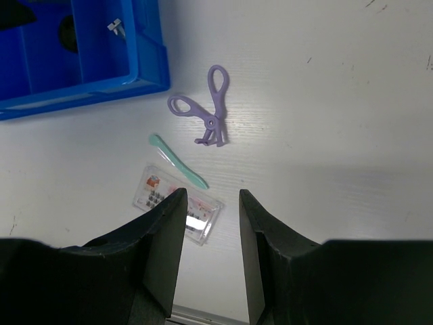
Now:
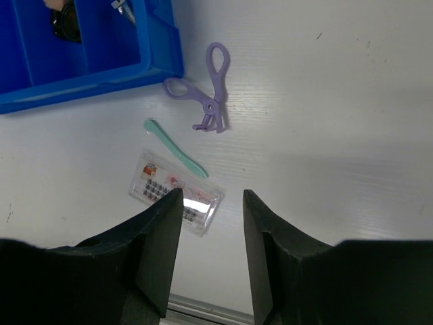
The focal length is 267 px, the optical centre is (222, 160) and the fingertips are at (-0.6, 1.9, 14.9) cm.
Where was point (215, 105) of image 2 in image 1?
[215, 121]
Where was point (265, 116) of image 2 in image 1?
[261, 132]
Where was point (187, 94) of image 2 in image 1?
[190, 111]
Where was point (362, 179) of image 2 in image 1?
[353, 190]
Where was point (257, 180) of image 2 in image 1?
[255, 191]
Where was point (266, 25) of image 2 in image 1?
[261, 50]
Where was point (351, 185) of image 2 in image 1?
[343, 195]
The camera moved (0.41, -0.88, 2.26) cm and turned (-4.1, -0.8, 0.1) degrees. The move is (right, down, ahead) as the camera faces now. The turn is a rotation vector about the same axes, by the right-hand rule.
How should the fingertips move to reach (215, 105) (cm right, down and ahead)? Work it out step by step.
In image 1: (215, 121)
Lens distortion: small
With the camera's turn undone = (215, 121) rotated by (4.1, 0.8, -0.1) degrees = (219, 101)
Disparity in x = 219 - 215 = 4 px, too small to triangulate
Estimated depth ~ 30.7 cm
Right of the camera = (x - centre x) * depth / focal length = (215 - 222) * 30.7 / 267 = -0.8 cm
Down from the camera = (y - centre y) * depth / focal length = (105 - 160) * 30.7 / 267 = -6.3 cm
From the fingertips = (right, down, depth) - fingertips = (-0.8, -6.3, 30.7) - (-0.6, 1.9, 14.9) = (-0.2, -8.2, 15.8) cm
Between the fingers? no
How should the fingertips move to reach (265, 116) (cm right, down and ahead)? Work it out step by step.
In image 1: (261, 132)
Lens distortion: small
With the camera's turn undone = (261, 132) rotated by (4.1, 0.8, -0.1) degrees = (265, 112)
Disparity in y = 112 - 116 = -4 px, too small to triangulate
Estimated depth ~ 29.5 cm
Right of the camera = (x - centre x) * depth / focal length = (265 - 222) * 29.5 / 267 = 4.8 cm
Down from the camera = (y - centre y) * depth / focal length = (116 - 160) * 29.5 / 267 = -4.9 cm
From the fingertips = (right, down, depth) - fingertips = (4.8, -4.9, 29.5) - (-0.6, 1.9, 14.9) = (5.4, -6.8, 14.6) cm
Between the fingers? no
